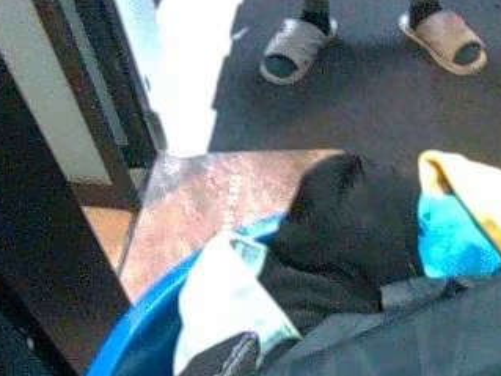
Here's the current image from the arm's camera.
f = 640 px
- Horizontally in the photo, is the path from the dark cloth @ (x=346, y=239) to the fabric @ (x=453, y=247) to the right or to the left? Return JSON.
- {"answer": "right"}
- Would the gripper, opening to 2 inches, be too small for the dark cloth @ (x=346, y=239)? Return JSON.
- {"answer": true}
